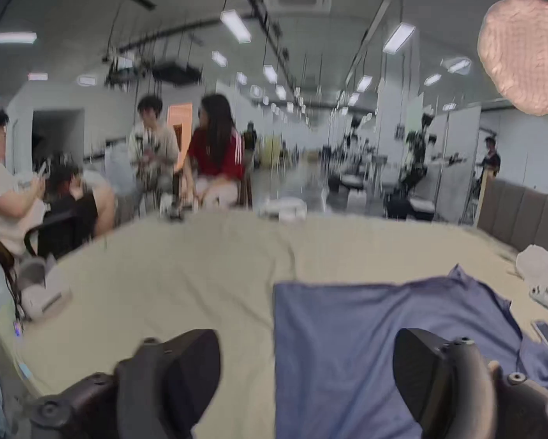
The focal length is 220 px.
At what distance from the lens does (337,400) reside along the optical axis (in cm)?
23.7

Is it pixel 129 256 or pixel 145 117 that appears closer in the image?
pixel 129 256

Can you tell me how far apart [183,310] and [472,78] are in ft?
31.785

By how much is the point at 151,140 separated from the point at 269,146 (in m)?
5.923

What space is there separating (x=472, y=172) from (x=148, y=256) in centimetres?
336.8

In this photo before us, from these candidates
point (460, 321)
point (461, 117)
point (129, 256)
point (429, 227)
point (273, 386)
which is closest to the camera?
point (273, 386)

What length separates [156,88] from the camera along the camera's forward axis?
6.117 metres

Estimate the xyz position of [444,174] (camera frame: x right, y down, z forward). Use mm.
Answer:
(2720, -776, 2818)

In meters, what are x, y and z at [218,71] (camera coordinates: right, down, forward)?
(-2.061, -5.069, 6.451)

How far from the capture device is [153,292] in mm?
479

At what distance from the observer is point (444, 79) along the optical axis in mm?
4864

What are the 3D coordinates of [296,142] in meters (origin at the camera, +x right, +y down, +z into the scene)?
(0.697, -2.571, 7.041)

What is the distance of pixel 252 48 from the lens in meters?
6.080

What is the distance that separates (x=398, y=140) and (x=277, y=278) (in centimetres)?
610.5

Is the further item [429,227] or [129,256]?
[429,227]

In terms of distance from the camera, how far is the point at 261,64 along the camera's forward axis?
636.6 cm

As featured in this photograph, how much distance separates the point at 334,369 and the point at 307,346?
6.6cm

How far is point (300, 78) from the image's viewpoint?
21.230 ft

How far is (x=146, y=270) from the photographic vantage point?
1.881ft

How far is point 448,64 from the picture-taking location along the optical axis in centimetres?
456.9

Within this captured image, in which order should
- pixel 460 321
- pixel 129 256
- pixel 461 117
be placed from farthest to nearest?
pixel 461 117, pixel 129 256, pixel 460 321

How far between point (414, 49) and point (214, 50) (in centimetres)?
632.8

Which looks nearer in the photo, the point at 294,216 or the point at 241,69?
the point at 294,216
